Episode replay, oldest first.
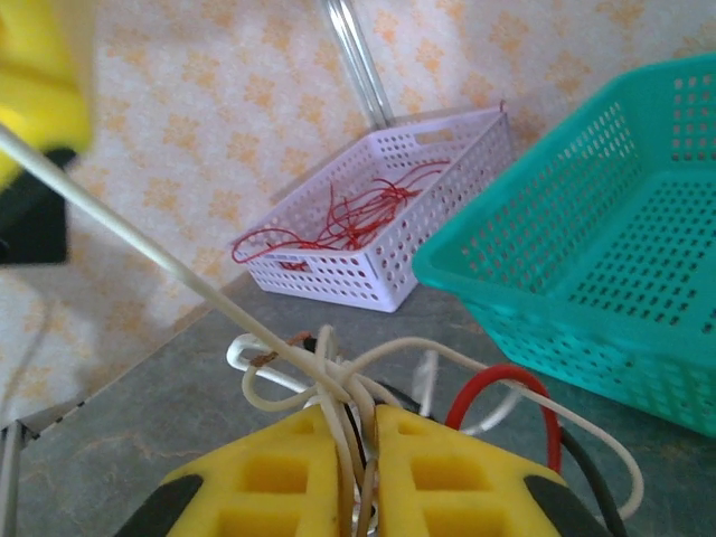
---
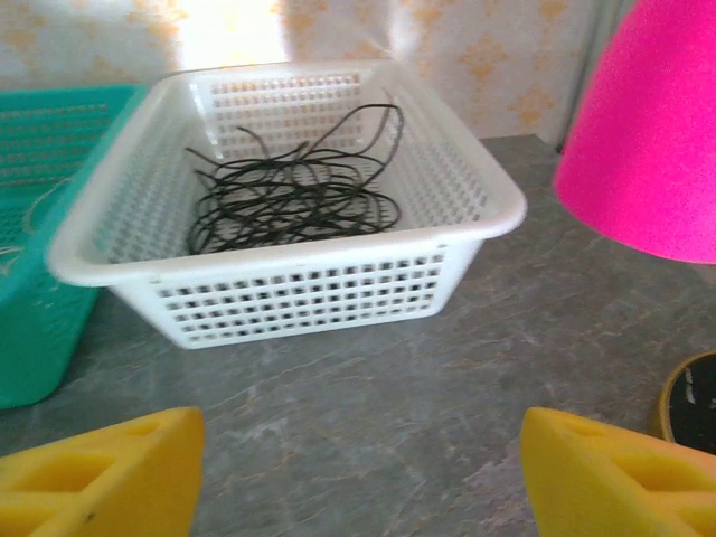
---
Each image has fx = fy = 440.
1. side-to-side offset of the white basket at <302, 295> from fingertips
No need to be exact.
Left by 37 mm
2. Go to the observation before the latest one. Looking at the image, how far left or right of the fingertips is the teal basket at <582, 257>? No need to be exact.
Right by 191 mm
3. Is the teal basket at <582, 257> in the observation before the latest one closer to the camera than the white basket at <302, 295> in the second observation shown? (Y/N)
N
